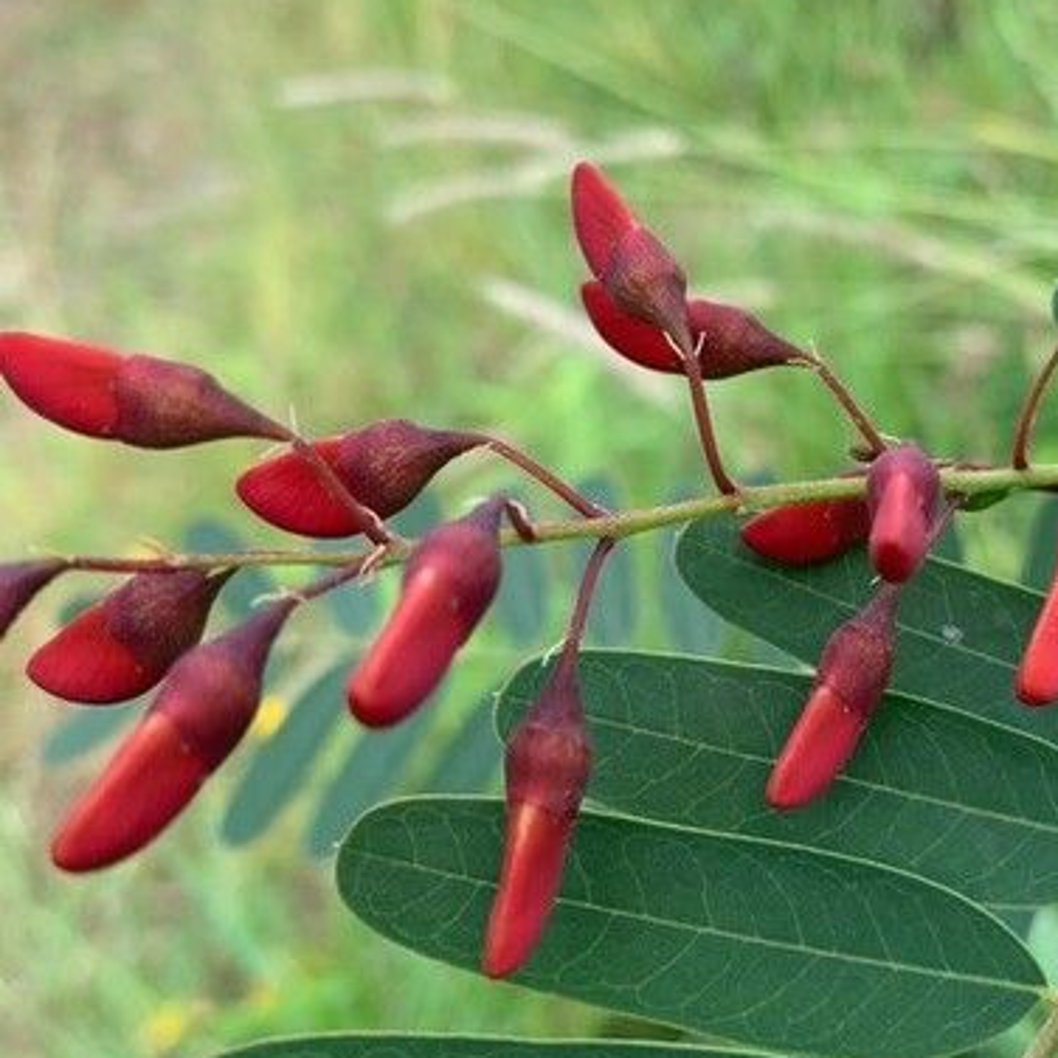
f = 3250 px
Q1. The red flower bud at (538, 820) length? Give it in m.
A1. About 0.015 metres

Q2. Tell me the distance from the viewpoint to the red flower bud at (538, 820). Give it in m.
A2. About 0.148 metres

